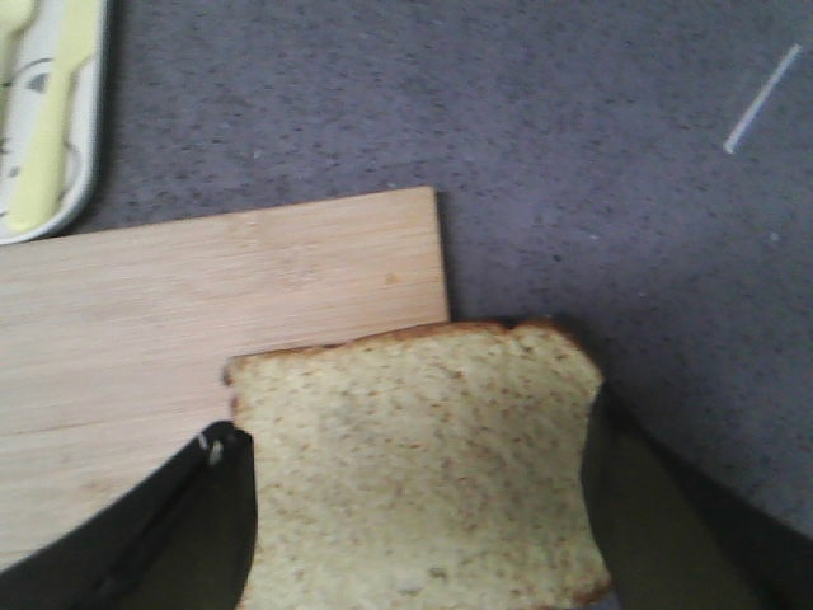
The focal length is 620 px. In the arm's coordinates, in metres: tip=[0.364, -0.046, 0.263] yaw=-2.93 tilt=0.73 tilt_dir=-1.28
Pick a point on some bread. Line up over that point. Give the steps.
Bread: pixel (413, 464)
Going straight down, the gripper lands at: (443, 496)
Offset right in the image ~ -0.011 m
Offset up in the image ~ 0.012 m
Image right, in the arm's axes = (cos(yaw), sin(yaw)) = (cos(-2.93), sin(-2.93)) = (-0.978, -0.210)
Image up, in the arm's axes = (-sin(yaw), cos(yaw)) = (0.210, -0.978)
Move = offset right * image right + offset up * image up = -0.011 * (-0.978, -0.210) + 0.012 * (0.210, -0.978) = (0.013, -0.009) m
Goal = tip + move = (0.364, -0.046) + (0.013, -0.009) = (0.377, -0.055) m
Length of the move = sqrt(0.013**2 + (-0.009)**2) = 0.016 m
Lined up before moving (within 0.02 m)? 0.016 < 0.02, so yes
